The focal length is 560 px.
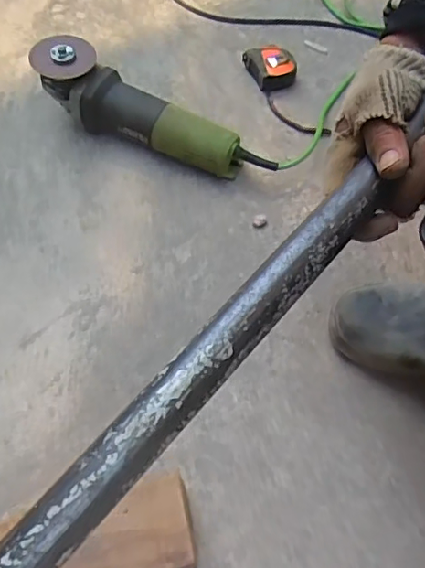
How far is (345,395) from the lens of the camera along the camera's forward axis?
584 mm

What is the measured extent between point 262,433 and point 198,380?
0.305 meters

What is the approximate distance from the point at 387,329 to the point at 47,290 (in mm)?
375

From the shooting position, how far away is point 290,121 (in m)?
0.758

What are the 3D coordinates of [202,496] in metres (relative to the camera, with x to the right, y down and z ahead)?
(-0.008, 0.199, 0.564)

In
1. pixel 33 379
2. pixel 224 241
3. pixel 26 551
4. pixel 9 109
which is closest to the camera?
pixel 26 551

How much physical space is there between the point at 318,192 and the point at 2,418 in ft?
1.451

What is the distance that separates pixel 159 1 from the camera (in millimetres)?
879

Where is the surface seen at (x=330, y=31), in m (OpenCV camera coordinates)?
(0.188, -0.405, 0.853)

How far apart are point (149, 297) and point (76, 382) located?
0.384 ft

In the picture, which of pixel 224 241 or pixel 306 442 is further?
pixel 224 241

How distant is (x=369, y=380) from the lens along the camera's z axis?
1.949 ft

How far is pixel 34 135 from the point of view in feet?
2.527

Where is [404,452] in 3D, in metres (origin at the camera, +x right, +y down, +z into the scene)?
(0.192, 0.167, 0.568)

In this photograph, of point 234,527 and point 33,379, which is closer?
point 234,527

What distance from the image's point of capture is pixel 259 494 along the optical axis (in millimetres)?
557

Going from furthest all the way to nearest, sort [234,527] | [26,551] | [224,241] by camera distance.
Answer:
1. [224,241]
2. [234,527]
3. [26,551]

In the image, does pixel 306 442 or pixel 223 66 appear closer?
pixel 306 442

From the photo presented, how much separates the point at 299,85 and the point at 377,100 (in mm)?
504

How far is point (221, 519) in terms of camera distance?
0.552 meters

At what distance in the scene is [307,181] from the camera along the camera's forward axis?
28.50 inches

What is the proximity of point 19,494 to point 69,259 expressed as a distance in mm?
250

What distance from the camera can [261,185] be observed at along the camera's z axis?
718mm
